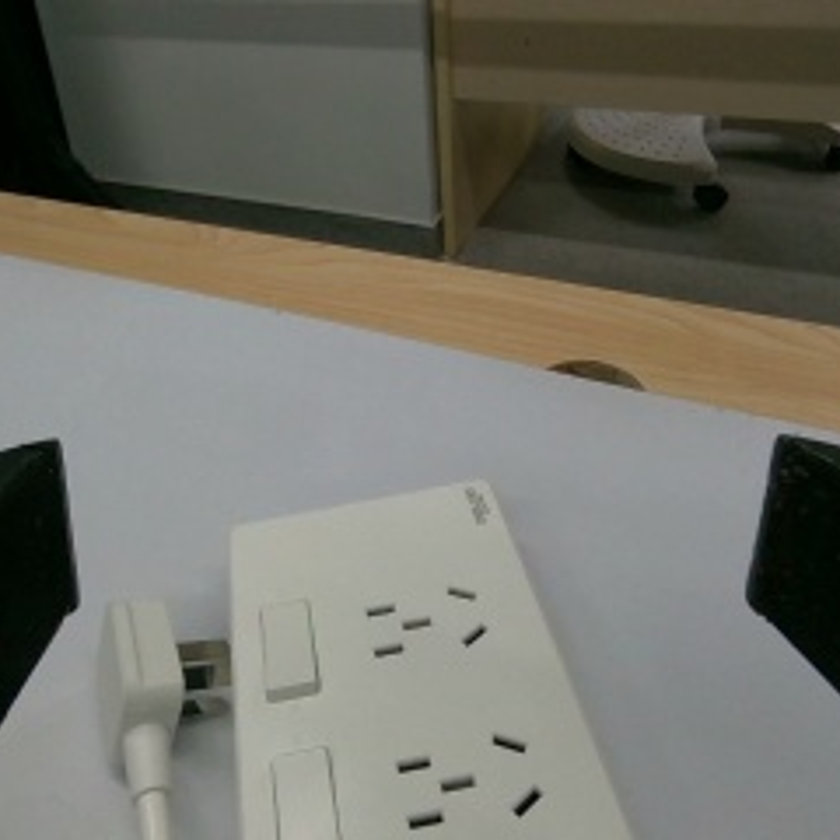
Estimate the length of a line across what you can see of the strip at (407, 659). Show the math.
Physical size ≈ 8.6 cm
Edges: (232, 659), (561, 659)
Apparent size = 561 − 232 = 329 px
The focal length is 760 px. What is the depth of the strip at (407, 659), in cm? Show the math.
Distance from the camera = focal length × physical size ÷ apparent size = 760 × 8.6 ÷ 329 = 19.9 cm
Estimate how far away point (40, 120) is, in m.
1.251
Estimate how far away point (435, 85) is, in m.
1.364
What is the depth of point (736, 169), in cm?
171.6
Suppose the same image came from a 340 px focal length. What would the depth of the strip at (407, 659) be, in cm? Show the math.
Distance from the camera = focal length × physical size ÷ apparent size = 340 × 8.6 ÷ 329 = 8.9 cm
